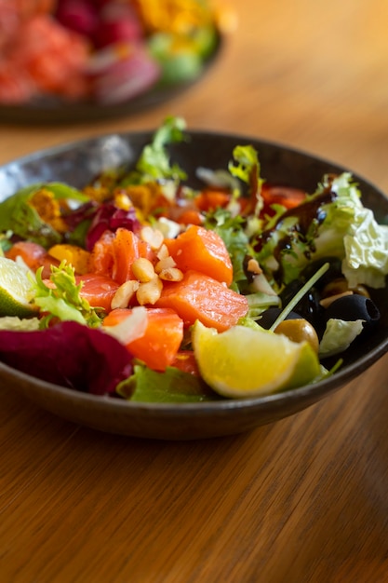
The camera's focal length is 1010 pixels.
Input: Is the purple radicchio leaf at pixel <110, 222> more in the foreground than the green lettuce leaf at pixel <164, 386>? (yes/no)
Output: No
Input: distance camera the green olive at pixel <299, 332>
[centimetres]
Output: 43.3 centimetres
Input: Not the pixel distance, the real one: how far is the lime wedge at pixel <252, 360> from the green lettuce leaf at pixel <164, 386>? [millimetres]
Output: 37 millimetres
